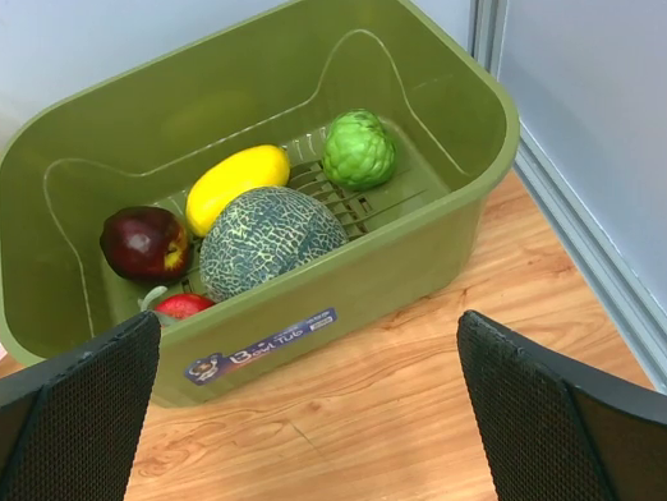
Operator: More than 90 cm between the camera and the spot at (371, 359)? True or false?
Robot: False
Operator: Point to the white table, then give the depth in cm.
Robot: White table not visible
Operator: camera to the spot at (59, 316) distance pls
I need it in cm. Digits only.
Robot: 37.5
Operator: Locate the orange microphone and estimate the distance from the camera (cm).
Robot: Not in view
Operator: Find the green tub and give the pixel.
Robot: (256, 69)
